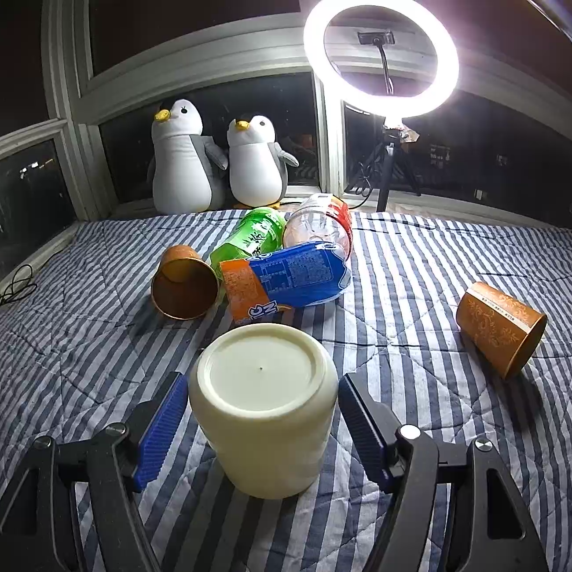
The physical width of the brown cup at (185, 284) comes out to 8 cm.
The range from the camera to the brown cup at (185, 284) is 30 cm.
The striped quilt at (66, 362) is at a depth of 26 cm.
Seen from the camera, the green bottle at (256, 235) lies at a depth of 32 cm.
